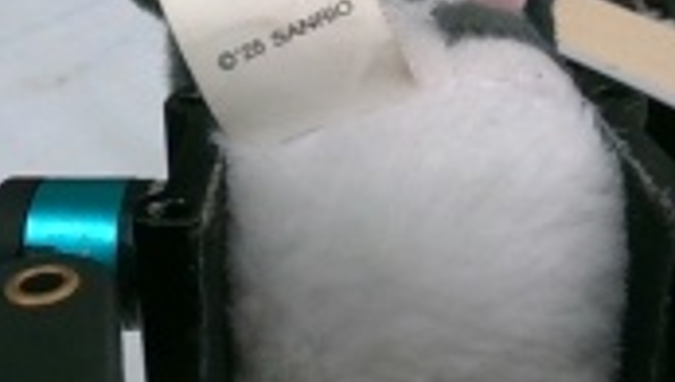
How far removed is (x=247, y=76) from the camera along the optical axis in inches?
3.29

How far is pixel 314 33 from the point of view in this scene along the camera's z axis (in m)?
0.08

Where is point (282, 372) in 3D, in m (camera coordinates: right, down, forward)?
(-0.005, 0.017, 0.080)

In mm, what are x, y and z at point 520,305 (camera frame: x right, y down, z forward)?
(16, 10, 76)

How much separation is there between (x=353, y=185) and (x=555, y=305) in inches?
0.81

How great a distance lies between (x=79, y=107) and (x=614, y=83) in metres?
0.26

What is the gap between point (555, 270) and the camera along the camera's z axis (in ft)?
0.25

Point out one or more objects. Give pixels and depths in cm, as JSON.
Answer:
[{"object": "paper tag", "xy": [282, 33], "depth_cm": 8.4}]

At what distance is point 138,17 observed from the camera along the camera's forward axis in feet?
1.62

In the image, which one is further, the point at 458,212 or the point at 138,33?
the point at 138,33

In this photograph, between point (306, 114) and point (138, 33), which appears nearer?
point (306, 114)

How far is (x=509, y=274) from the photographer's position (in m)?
0.07

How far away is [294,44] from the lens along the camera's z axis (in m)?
0.08

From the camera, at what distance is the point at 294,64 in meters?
0.08

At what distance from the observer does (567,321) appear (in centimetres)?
7.7

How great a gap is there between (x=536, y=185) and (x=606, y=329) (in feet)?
0.05

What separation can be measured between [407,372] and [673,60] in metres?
0.44
